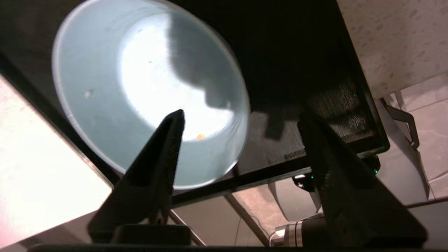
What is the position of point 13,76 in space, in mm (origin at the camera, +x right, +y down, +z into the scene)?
(-189, -46, 198)

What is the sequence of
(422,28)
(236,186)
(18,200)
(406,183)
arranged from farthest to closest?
(406,183)
(18,200)
(236,186)
(422,28)

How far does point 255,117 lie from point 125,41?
10.9cm

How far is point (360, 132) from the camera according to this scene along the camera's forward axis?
0.16 metres

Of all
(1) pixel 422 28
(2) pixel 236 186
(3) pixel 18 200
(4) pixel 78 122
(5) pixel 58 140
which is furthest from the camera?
(3) pixel 18 200

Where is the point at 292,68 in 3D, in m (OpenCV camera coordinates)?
(0.045, -0.040, 0.150)

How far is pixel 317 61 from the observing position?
0.474 feet

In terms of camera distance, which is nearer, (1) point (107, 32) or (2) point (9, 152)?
(1) point (107, 32)

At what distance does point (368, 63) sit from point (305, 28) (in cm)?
4.5

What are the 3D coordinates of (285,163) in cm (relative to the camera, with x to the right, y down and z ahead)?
(5.0, 2.9, 18.7)

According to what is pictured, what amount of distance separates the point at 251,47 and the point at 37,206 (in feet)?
1.35

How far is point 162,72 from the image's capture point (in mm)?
174

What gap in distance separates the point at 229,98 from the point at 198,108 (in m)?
0.03

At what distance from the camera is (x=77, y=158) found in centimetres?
25.6

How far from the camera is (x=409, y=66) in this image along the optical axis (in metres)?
0.13

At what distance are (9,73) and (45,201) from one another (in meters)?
0.23

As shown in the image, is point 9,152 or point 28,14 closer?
point 28,14

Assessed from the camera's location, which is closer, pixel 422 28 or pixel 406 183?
pixel 422 28

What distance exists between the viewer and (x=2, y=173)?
0.32 meters

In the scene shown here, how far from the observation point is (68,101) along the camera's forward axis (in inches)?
5.88

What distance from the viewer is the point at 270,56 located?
0.15m

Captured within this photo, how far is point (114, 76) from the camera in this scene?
17.1cm

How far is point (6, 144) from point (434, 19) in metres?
0.43
